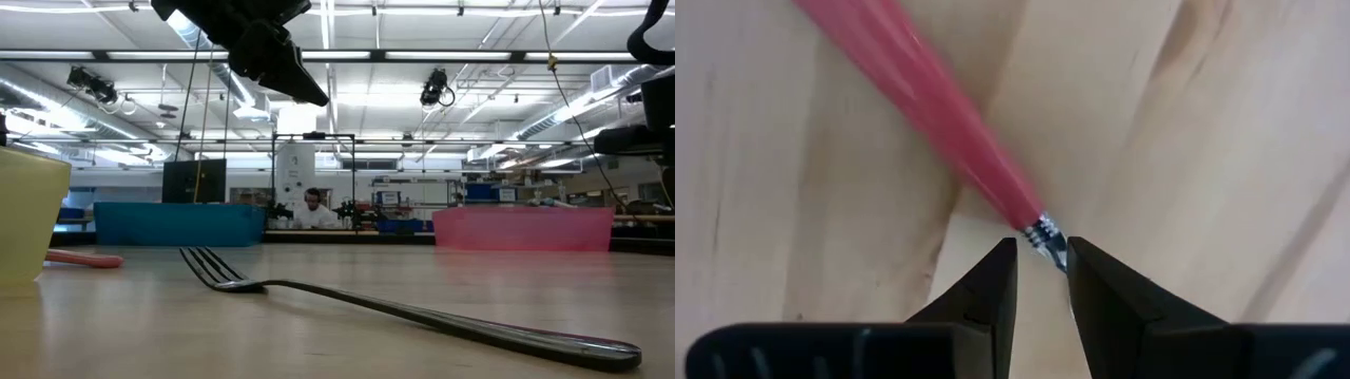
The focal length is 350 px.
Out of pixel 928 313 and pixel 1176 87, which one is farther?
pixel 1176 87

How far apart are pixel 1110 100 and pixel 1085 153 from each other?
1.7cm

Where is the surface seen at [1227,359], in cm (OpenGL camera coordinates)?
(2.5, -2.0, -4.0)

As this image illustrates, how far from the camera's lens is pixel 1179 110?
109 millimetres

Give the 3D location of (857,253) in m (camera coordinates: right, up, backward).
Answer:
(-0.048, -0.020, -0.110)

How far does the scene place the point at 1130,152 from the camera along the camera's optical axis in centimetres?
11.1

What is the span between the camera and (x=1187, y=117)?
0.11 meters

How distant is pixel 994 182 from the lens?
10.3 cm

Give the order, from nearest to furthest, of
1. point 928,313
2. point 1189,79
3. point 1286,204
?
point 928,313, point 1189,79, point 1286,204

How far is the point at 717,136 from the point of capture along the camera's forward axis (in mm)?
93

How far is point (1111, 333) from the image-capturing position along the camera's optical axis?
0.07 meters

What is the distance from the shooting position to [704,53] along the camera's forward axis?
0.09 m

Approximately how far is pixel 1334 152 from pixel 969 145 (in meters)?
0.13

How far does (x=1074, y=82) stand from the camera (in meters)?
0.10

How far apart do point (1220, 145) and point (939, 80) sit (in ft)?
0.30

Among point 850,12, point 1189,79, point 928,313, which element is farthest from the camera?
point 1189,79

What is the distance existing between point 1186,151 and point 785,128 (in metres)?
0.12

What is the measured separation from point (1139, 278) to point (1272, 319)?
4.47 inches

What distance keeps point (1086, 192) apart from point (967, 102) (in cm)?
4.7

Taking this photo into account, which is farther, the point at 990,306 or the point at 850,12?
the point at 850,12

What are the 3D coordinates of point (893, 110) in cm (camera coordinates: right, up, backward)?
(-3.2, 2.2, -9.6)

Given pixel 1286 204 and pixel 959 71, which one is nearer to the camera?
pixel 959 71

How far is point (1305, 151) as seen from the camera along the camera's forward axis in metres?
0.12
